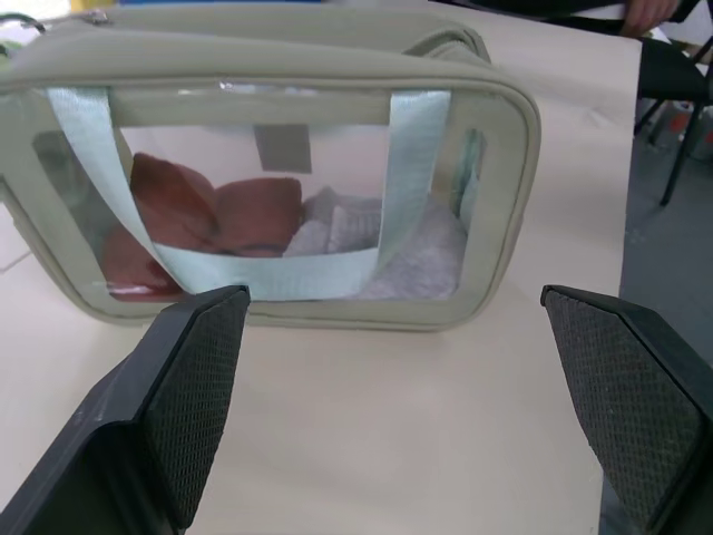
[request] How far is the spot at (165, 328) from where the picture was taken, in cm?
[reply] 7.2 cm
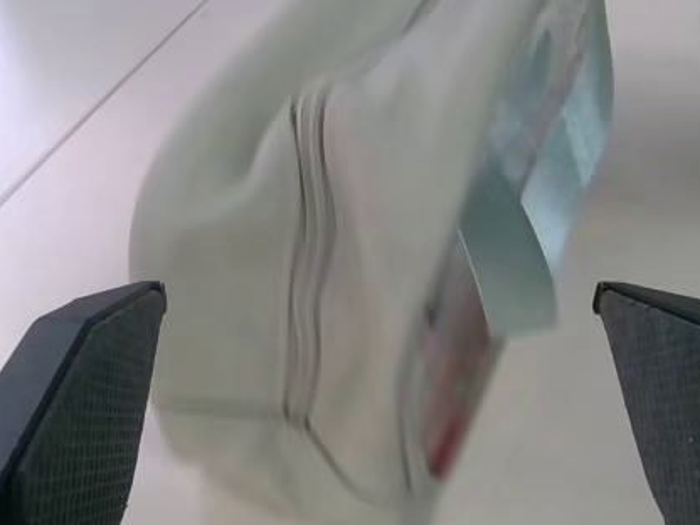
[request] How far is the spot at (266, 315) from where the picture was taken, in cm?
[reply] 17.3 cm
